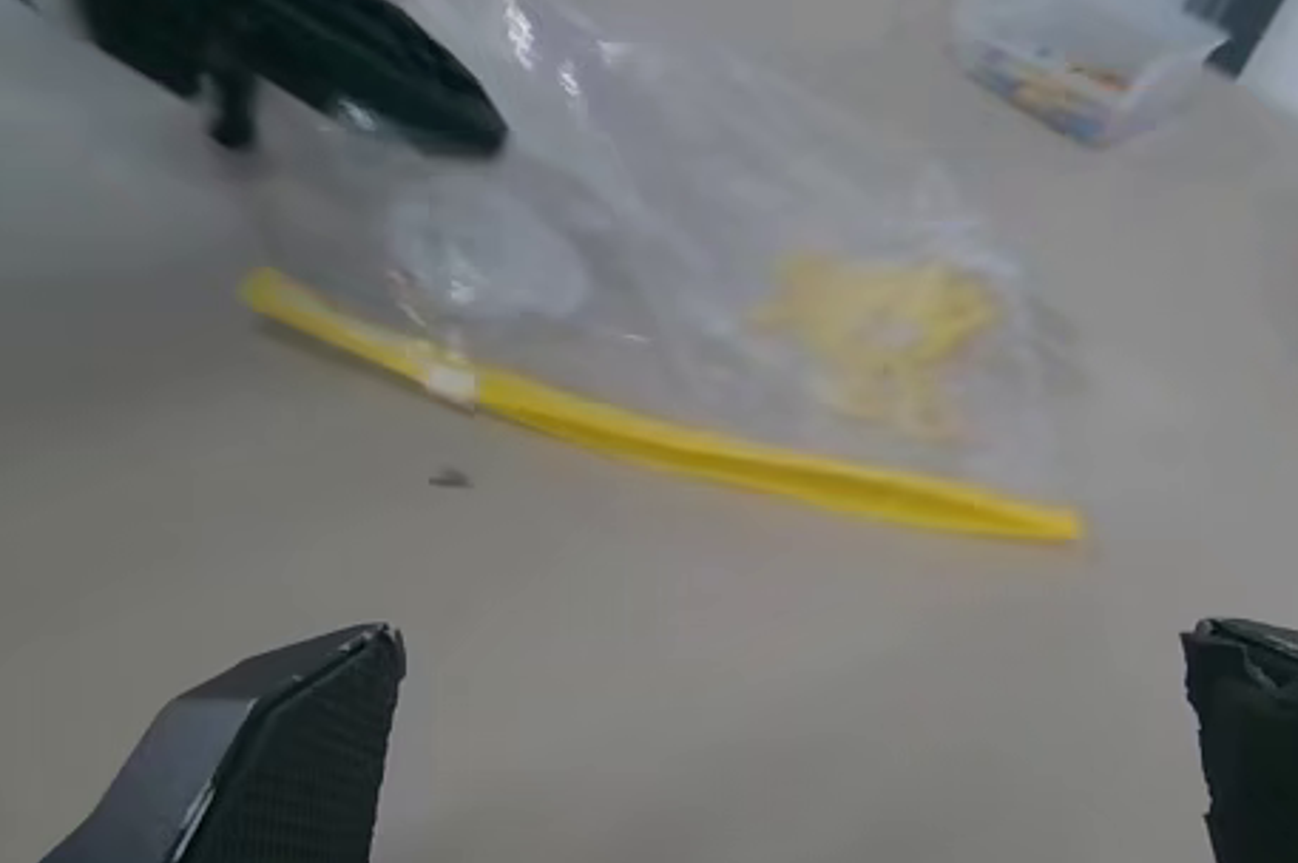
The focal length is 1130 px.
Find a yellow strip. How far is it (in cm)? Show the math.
Pixel: (887, 495)
Edges: (248, 305), (1040, 542)
Size in pixels = sqrt((1040 - 248)**2 + (542 - 305)**2) = 827 px
Physical size ~ 21.7 cm
Depth = focal length * physical size / size in pixels = 1130 * 21.7 / 827 = 29.7 cm
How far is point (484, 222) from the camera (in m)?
0.336
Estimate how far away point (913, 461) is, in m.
0.314
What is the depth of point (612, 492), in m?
0.276
